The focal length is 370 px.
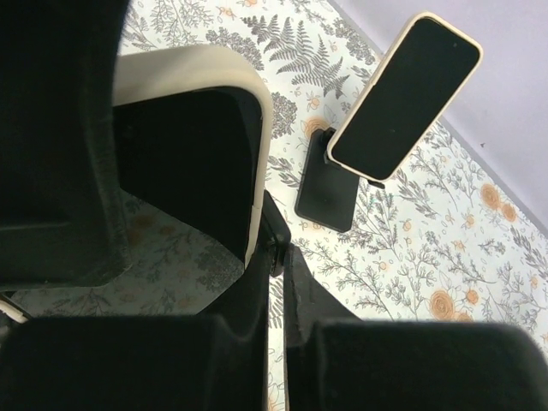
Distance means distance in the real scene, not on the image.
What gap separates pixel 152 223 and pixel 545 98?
0.509m

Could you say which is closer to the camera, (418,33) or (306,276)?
(306,276)

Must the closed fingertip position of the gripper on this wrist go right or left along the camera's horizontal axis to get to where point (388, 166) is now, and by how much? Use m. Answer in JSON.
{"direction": "right", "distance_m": 0.113}

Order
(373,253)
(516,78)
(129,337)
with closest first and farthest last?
(129,337) < (373,253) < (516,78)

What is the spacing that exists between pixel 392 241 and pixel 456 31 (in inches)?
9.40

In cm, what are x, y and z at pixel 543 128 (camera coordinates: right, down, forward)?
(37.1, -10.6, 50.0)

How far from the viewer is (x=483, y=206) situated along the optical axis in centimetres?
53.2

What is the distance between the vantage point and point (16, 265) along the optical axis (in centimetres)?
7.4

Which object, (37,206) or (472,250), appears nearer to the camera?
(37,206)

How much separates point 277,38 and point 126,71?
1.481 ft

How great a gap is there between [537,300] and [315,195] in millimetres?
377

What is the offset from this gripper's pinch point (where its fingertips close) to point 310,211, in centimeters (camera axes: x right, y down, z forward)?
(3.8, -1.4, 26.2)

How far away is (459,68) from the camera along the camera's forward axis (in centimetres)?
31.7

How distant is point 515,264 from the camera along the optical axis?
52.3cm

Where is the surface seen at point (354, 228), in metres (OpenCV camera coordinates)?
(0.094, 0.027, 0.433)

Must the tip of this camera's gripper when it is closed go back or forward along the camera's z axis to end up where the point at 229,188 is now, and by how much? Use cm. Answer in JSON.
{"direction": "back", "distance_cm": 4.4}

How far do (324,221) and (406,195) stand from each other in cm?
13.7

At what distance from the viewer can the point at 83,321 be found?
0.035m

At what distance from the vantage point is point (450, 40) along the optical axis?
0.304 metres

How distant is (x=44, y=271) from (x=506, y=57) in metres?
0.560

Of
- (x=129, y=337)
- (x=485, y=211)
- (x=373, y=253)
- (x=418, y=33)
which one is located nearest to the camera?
(x=129, y=337)

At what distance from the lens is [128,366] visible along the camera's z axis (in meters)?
0.032

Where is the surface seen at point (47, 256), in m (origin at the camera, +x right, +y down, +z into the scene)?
(-0.046, 0.010, 0.076)

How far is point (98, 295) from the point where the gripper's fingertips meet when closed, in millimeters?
230

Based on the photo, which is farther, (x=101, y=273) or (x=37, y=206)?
(x=101, y=273)

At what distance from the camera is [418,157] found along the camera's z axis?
508mm

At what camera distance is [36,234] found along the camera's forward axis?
6.8 centimetres
